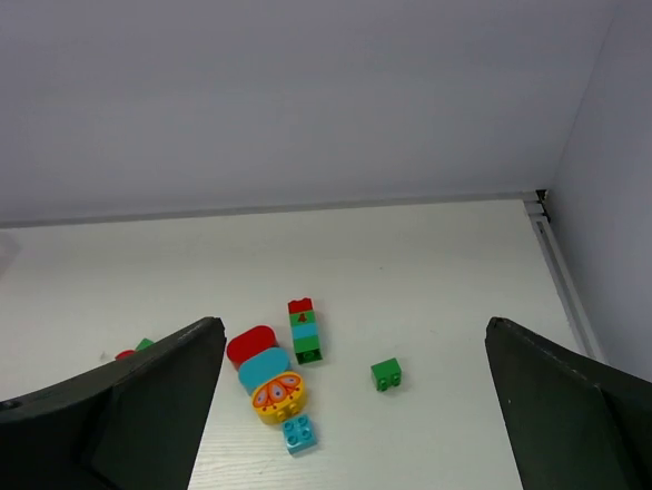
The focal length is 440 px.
Is the list [the yellow lego seen at (280, 398), the green brick seen at (386, 372)] already sorted by image x from largest to smallest, with x growing rightward?
A: yes
B: no
Answer:
B
If a push sent the green brick seen at (386, 372) sliding toward the yellow lego seen at (280, 398), which direction would it head from the camera's viewpoint, left or right?
A: right
B: left
Answer:
B
